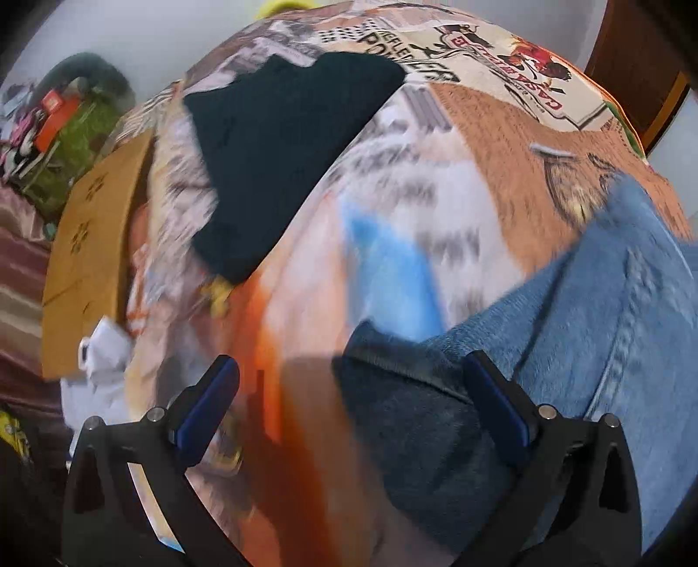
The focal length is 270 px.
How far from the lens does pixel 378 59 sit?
17.8 centimetres

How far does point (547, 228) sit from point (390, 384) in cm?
16.0

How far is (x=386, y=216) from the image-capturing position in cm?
14.6

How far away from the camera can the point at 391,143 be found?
0.544ft

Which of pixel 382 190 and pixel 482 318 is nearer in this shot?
pixel 482 318

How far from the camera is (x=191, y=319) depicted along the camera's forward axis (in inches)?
8.72

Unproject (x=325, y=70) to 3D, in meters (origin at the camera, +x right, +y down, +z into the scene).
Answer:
(-0.024, -0.206, 0.202)

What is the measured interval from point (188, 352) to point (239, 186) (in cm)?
16.7

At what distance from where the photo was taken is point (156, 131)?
1.370 feet

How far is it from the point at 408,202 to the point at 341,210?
0.041m

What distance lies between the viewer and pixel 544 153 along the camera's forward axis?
0.203m

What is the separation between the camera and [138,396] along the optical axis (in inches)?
7.32

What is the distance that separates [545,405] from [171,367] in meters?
0.267

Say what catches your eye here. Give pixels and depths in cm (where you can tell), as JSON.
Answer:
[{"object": "cardboard sheet", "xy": [87, 244]}, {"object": "jeans", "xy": [589, 349]}, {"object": "bedspread", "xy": [493, 131], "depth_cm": 18.6}]

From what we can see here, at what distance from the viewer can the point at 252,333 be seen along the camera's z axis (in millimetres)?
171

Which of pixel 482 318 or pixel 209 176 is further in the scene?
pixel 209 176

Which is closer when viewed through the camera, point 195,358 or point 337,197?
point 337,197

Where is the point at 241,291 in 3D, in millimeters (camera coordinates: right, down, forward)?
(-95, 9, 223)
